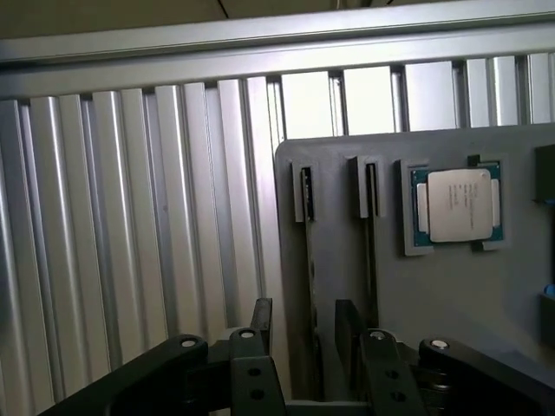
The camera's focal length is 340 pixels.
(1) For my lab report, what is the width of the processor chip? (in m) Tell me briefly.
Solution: Somewhere near 0.039 metres.
